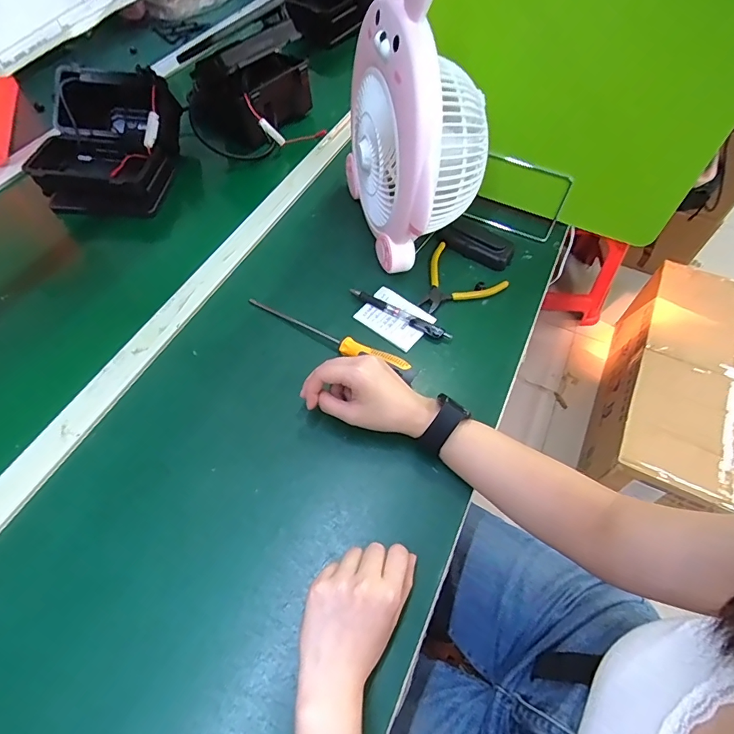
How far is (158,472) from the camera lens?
1.544ft

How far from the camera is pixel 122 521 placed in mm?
444

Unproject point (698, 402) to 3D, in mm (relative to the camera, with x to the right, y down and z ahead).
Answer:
(720, 76, 979)

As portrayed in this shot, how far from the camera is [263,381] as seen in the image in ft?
1.77

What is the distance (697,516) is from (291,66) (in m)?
0.84

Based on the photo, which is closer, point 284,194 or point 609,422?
point 284,194

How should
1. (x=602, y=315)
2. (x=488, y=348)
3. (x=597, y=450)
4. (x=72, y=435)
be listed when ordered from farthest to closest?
(x=602, y=315)
(x=597, y=450)
(x=488, y=348)
(x=72, y=435)

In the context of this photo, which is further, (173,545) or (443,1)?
(443,1)

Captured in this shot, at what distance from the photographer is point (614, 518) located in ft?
1.31

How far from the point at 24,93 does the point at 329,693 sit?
1138mm

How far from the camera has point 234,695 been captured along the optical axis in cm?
37.2

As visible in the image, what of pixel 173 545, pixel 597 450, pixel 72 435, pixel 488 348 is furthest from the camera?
pixel 597 450

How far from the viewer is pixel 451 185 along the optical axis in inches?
20.54

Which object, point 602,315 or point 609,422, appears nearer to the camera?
point 609,422

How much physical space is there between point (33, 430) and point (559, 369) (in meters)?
1.22

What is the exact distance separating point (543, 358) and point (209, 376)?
104.4 centimetres

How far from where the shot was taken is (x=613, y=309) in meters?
1.34

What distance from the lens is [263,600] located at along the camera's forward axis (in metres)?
0.41

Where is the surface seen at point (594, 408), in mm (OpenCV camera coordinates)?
(616, 111, 1221)

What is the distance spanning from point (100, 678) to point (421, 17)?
0.66 meters

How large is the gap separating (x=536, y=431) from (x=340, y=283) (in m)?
0.86

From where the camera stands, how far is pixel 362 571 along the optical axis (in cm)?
36.8

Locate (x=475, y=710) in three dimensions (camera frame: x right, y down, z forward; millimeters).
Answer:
(118, 376, 493)
